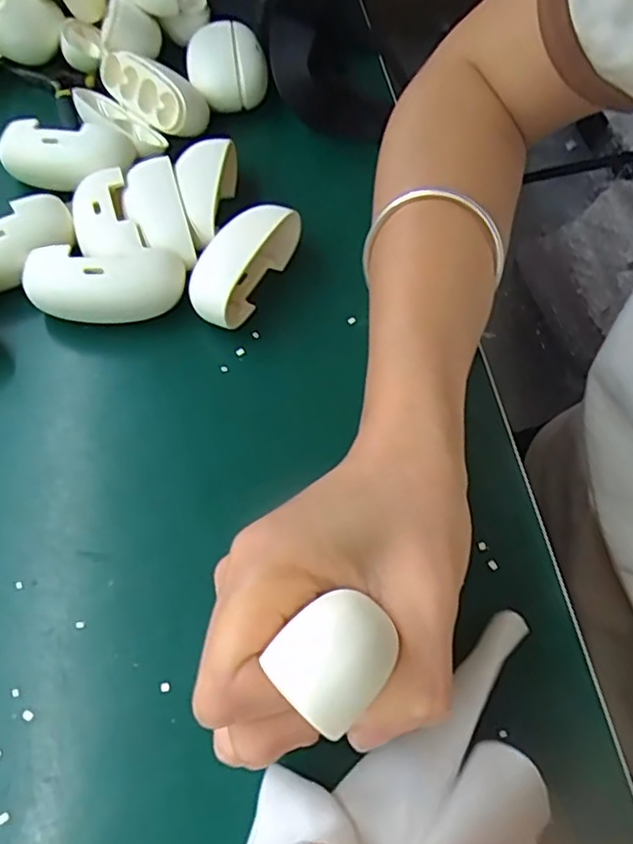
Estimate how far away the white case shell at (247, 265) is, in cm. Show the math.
Opposite edges: (283, 206), (201, 318)
Real size ~ 6.4 cm
Apparent size = sqrt((283 - 201)**2 + (318 - 206)**2) = 139 px
Focal length ~ 620 px
Depth = focal length * real size / apparent size = 620 * 6.4 / 139 = 28.5 cm
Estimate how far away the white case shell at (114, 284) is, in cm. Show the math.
Opposite edges: (22, 283), (184, 288)
Real size ~ 7.2 cm
Apparent size = sqrt((184 - 22)**2 + (288 - 283)**2) = 162 px
Depth = focal length * real size / apparent size = 620 * 7.2 / 162 = 27.6 cm
